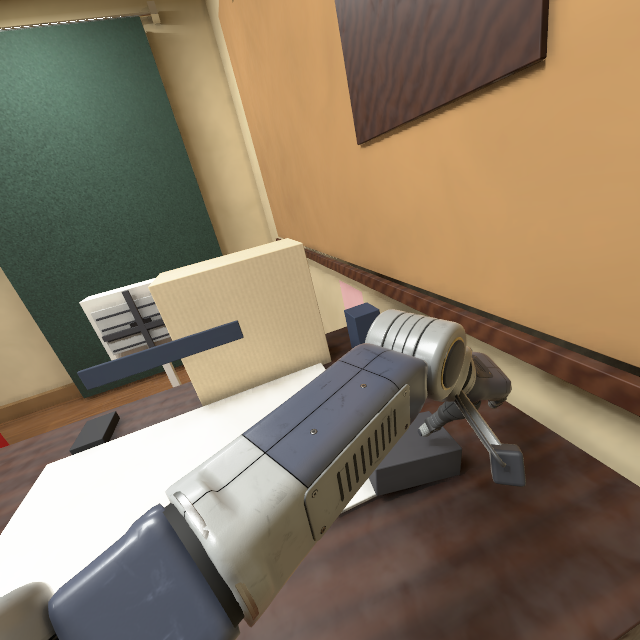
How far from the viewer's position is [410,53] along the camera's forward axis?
0.533 m

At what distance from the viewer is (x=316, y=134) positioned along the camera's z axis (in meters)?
1.059

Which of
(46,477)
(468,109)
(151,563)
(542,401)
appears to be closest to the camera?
(151,563)

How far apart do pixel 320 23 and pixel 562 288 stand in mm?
873

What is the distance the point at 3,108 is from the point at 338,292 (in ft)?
8.314

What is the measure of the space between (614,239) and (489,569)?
15.55 inches

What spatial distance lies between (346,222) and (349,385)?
0.939 meters

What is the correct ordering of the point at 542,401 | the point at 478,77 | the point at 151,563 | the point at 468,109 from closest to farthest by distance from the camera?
the point at 151,563 → the point at 478,77 → the point at 468,109 → the point at 542,401

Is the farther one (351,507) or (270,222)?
(270,222)

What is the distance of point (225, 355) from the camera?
73.7 centimetres

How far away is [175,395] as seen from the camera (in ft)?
2.812

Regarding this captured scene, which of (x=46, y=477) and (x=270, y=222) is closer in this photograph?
(x=46, y=477)

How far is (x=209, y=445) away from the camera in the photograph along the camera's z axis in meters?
0.623

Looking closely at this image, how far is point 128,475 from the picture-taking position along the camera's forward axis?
0.597m

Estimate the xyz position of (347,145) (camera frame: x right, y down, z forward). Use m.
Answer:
(0.077, -0.489, 0.875)

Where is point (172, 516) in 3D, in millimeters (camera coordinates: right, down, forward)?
(-64, 86, 136)

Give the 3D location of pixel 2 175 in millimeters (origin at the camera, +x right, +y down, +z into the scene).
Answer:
(-2162, -984, 2129)

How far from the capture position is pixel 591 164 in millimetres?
348

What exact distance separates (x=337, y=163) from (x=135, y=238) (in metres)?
2.145

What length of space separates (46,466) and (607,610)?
94.9cm

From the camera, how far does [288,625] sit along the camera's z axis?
344 mm

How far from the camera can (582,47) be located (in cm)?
32.3
